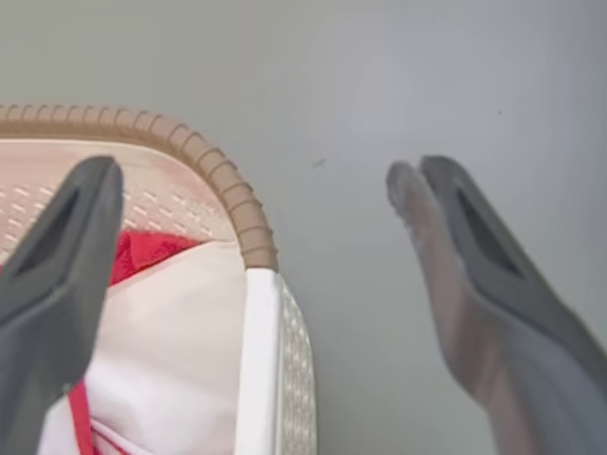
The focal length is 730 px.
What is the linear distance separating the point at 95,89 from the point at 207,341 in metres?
0.199

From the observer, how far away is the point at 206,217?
0.291 metres

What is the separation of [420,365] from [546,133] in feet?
0.412

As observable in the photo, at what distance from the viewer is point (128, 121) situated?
0.245 meters

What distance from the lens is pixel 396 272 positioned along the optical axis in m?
0.352

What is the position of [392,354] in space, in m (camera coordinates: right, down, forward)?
(0.039, 0.056, 0.341)

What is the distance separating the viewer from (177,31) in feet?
1.404

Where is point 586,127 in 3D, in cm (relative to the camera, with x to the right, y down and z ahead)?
(13.4, -4.8, 35.4)

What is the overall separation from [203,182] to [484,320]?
0.546ft

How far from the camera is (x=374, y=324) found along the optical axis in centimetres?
34.7

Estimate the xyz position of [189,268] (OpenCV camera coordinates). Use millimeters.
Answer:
(-49, 17, 312)

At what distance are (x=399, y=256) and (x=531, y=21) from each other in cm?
14.2

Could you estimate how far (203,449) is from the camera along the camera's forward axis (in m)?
0.296

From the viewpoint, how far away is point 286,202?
37.5 centimetres

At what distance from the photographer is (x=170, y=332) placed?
30.3cm

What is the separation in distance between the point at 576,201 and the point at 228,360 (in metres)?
0.173

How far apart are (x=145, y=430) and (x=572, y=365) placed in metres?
0.245

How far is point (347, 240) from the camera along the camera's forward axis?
36.2cm
